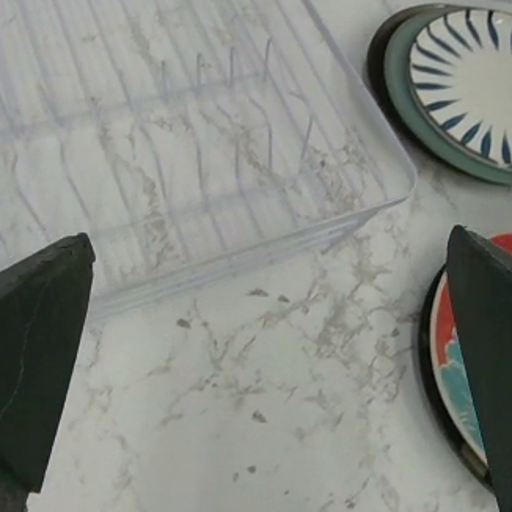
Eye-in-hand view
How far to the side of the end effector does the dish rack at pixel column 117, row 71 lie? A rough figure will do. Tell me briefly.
Approximately 141 mm to the left.
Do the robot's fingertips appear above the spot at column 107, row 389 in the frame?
Yes.
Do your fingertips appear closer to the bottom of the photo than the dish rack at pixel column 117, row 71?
Yes.
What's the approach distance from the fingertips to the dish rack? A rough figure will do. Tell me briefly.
Approximately 346 mm.
